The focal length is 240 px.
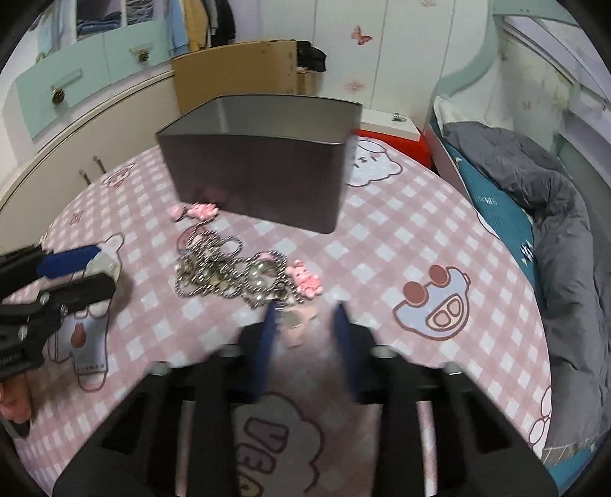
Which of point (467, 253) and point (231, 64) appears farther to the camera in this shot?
point (231, 64)

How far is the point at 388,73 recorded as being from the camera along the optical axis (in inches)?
41.84

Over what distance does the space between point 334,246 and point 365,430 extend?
0.377ft

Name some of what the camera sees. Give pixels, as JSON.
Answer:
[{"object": "grey duvet", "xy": [554, 213]}]

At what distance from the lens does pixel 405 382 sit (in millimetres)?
60

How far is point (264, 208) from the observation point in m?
0.165

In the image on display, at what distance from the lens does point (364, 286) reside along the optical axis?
14.0 cm

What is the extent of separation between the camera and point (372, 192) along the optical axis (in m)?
0.196

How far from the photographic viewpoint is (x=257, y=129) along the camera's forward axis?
0.212m

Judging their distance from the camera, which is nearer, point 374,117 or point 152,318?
point 152,318

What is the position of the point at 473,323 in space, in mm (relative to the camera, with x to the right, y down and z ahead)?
(111, 48, 121)

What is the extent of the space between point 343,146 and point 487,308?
0.478 feet

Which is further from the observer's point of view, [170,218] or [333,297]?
[170,218]

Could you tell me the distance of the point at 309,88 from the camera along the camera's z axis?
108.9 cm

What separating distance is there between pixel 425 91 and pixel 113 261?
1.627 metres

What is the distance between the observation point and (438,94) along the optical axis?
1.043 meters

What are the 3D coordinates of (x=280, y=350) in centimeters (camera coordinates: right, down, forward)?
(-1.3, 5.2, 11.6)

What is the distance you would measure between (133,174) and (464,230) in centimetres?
36.4
